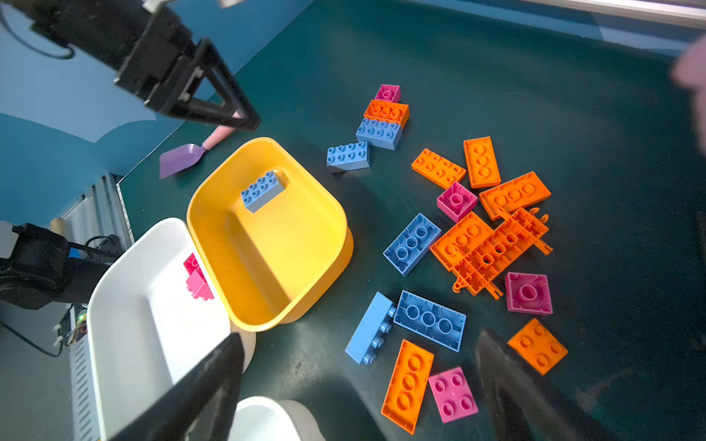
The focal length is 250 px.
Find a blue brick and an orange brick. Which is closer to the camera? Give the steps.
Blue brick: at (405, 251), depth ≈ 28.6 cm
Orange brick: at (413, 366), depth ≈ 24.1 cm
Compare the depths: 24.1 < 28.6
Answer: orange brick
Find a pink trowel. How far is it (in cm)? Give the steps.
Pixel: (182, 157)
Opposite edges: (159, 168), (231, 133)
Apparent span = √((231 − 159)² + (168 − 133)²) = 80 px
Actual span ≈ 16.5 cm
Depth = focal length × actual span / apparent span = 250 × 16.5 / 80 = 51.6 cm
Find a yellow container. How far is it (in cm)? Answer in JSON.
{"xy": [275, 254], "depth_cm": 35.4}
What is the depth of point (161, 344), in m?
0.35
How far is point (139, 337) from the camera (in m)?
0.34
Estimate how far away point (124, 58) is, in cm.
18.6
